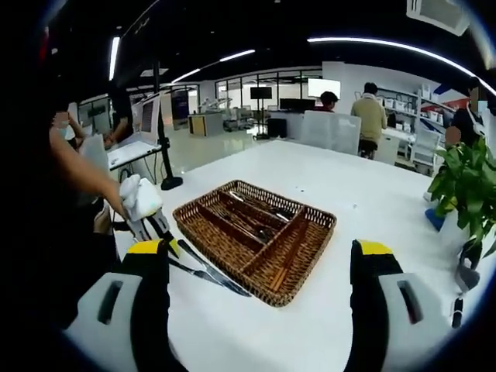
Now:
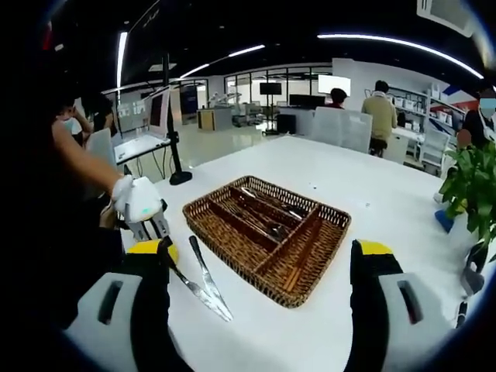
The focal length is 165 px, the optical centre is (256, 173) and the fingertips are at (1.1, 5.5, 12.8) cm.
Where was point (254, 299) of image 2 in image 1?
[242, 299]
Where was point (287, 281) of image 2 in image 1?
[273, 281]
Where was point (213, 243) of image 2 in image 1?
[202, 245]
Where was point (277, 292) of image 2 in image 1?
[263, 291]
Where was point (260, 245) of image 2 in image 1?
[247, 246]
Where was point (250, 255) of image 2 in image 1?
[238, 256]
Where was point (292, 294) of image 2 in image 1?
[278, 293]
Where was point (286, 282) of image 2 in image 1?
[272, 282]
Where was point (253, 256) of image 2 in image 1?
[241, 258]
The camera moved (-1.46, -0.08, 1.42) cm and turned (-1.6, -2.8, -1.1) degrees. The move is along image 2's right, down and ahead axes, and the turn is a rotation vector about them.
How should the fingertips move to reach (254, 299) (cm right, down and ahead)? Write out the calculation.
Same point in image 1: (242, 299)
Lens distortion: too large to triangulate
Depth ≈ 22.6 cm
Right of the camera ≈ -0.3 cm
Down from the camera ≈ 22.3 cm
From the fingertips = (right, down, depth) - fingertips = (-0.3, 22.3, 22.6) - (1.1, 5.5, 12.8) = (-1.4, 16.8, 9.8) cm
If I closed now, would that point be between the fingertips? no
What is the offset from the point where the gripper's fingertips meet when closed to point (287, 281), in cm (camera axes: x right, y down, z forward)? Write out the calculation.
Same point in image 1: (273, 281)
Lens distortion: too large to triangulate
Depth ≈ 24.8 cm
Right of the camera ≈ 5.6 cm
Down from the camera ≈ 19.8 cm
From the fingertips = (right, down, depth) - fingertips = (5.6, 19.8, 24.8) - (1.1, 5.5, 12.8) = (4.5, 14.3, 12.0) cm
If I closed now, would that point be between the fingertips? no
